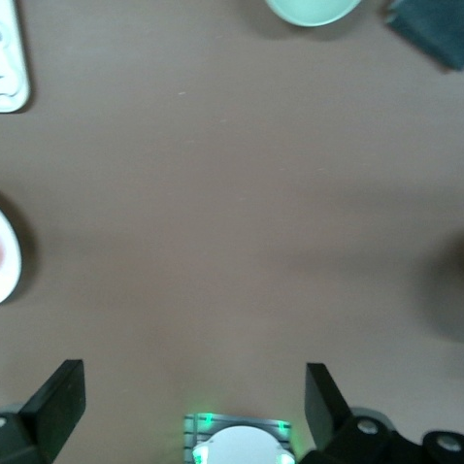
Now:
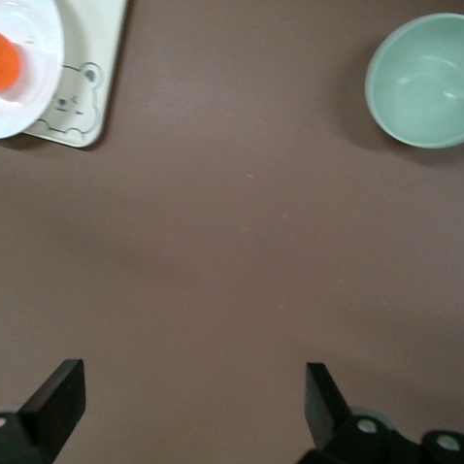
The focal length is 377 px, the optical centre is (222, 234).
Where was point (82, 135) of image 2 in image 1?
[12, 98]
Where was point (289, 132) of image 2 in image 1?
[205, 42]
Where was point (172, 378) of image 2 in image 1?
[170, 287]
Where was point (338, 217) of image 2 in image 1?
[268, 108]
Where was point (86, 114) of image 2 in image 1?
[7, 75]
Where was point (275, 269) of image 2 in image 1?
[228, 169]
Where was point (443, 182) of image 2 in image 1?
[345, 51]
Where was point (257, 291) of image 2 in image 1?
[219, 192]
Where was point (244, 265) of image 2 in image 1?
[201, 174]
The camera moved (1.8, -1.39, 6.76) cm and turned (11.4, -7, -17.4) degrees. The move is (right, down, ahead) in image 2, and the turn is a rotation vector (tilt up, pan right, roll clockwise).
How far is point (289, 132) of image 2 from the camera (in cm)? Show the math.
Same point in image 1: (205, 42)
Lens distortion: small
Without the rotation = (205, 42) rotated by (-11.4, 7, 17.4) degrees = (294, 137)
Parallax in x = 294 − 289 = 5 px, too small to triangulate
Depth ≈ 44.1 cm
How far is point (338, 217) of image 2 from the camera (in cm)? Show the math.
Same point in image 1: (268, 108)
Lens distortion: small
Without the rotation = (268, 108) rotated by (-11.4, 7, 17.4) degrees = (337, 210)
Parallax in y = 210 − 217 = -7 px, too small to triangulate
Depth ≈ 43.7 cm
